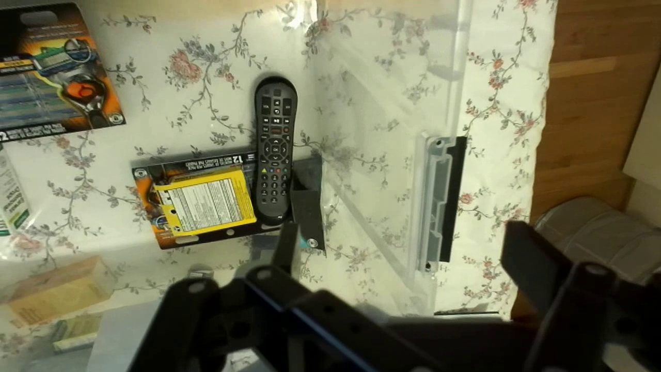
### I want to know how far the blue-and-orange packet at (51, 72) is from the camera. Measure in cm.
39.9 cm

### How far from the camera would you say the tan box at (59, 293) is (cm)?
51.2 cm

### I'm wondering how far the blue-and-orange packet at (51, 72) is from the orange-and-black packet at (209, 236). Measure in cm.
26.7 cm

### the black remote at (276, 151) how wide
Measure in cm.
4.6 cm

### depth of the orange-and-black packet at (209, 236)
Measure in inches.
21.4 in

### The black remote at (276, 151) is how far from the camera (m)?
0.483 m

